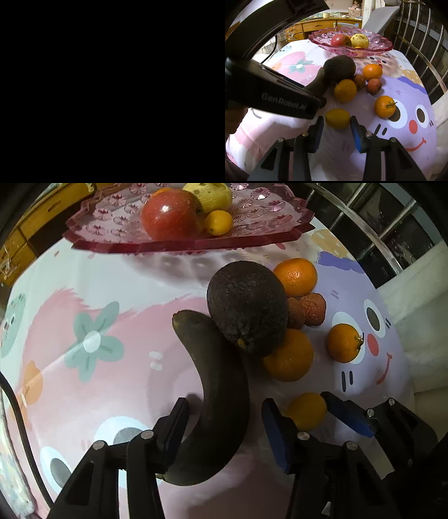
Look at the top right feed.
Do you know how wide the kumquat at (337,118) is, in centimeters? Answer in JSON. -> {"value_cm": 3.4}
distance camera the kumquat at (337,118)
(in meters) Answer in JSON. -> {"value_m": 0.110}
